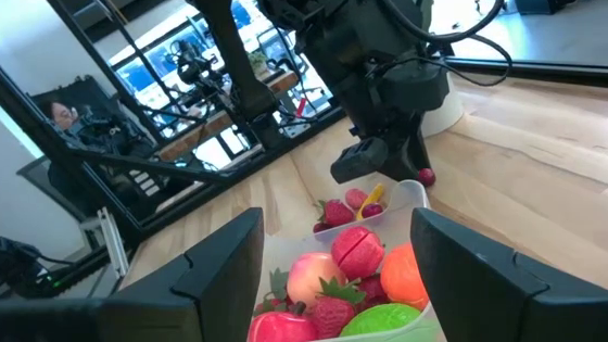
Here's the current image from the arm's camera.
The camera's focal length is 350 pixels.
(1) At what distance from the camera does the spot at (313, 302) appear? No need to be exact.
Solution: 0.3 meters
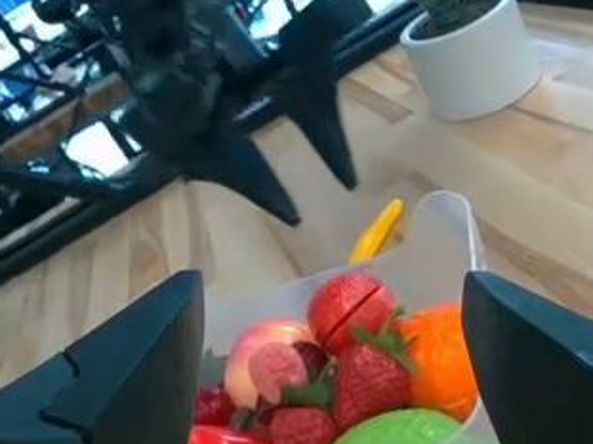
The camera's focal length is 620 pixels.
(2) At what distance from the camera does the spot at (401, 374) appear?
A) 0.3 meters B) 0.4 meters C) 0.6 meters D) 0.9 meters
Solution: A
